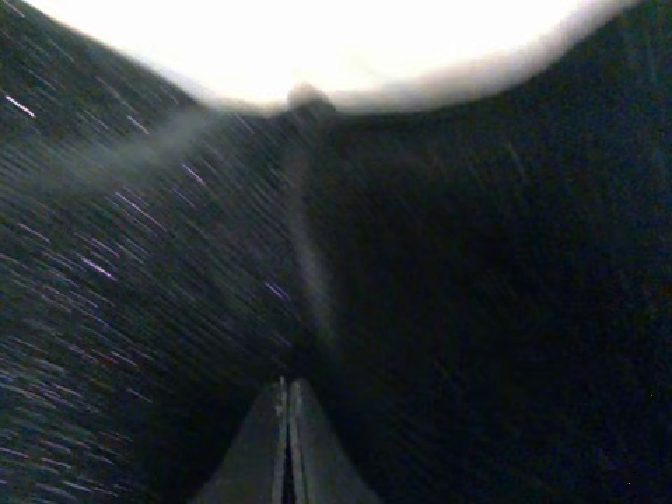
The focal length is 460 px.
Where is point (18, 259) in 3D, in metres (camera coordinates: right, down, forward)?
(-0.080, 0.002, 0.106)

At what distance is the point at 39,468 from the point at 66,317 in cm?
3.4

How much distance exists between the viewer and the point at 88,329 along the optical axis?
4.14 inches

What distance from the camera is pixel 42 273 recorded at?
0.107 metres

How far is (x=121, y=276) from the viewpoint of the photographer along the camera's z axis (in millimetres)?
111

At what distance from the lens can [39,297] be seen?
10.5 centimetres

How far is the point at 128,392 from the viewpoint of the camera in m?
0.103

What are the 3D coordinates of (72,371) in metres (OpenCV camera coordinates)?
(-0.063, 0.028, 0.101)

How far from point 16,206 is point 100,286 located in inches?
1.26

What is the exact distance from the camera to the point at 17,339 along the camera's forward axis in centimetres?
10.0

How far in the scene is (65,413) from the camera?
0.323 feet

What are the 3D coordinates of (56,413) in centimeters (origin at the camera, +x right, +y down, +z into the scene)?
(-6.4, 3.7, 9.8)

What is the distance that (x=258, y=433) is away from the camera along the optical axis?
0.070 metres

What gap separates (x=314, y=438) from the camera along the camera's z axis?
6.8cm

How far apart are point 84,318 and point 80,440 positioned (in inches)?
1.11
